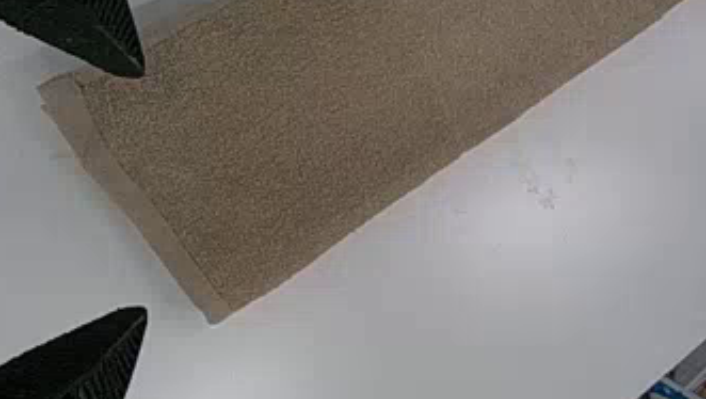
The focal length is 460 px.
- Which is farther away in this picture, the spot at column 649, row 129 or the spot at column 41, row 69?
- Probably the spot at column 649, row 129.
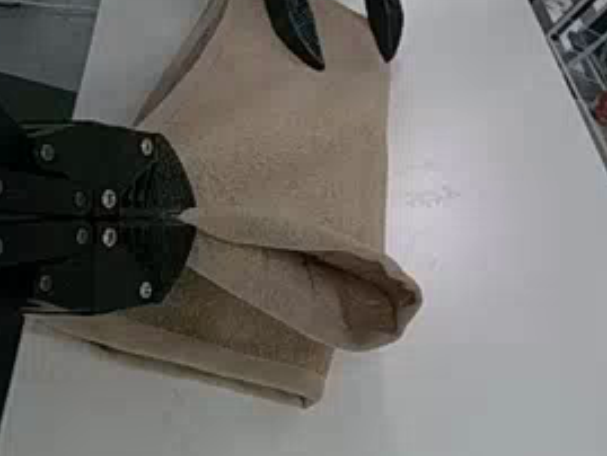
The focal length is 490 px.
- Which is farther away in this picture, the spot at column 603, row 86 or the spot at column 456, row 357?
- Probably the spot at column 603, row 86.
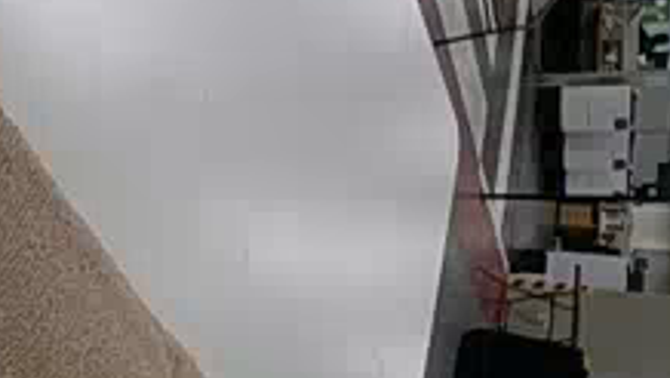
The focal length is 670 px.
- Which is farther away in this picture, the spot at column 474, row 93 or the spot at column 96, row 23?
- Probably the spot at column 474, row 93.
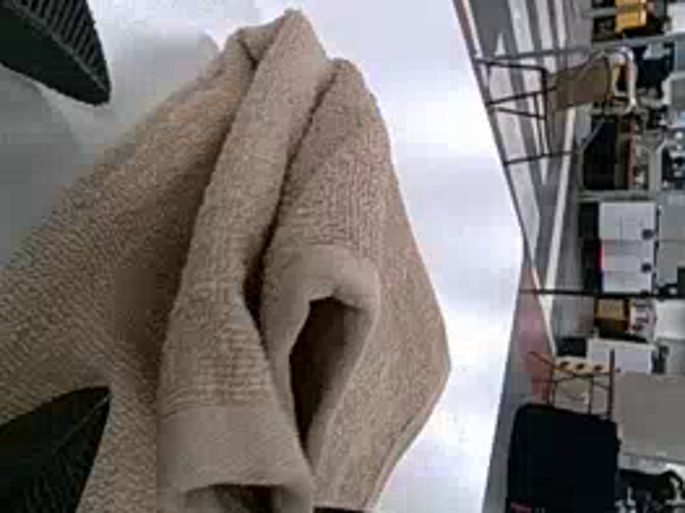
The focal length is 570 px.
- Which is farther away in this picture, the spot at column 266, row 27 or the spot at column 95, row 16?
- Probably the spot at column 266, row 27.
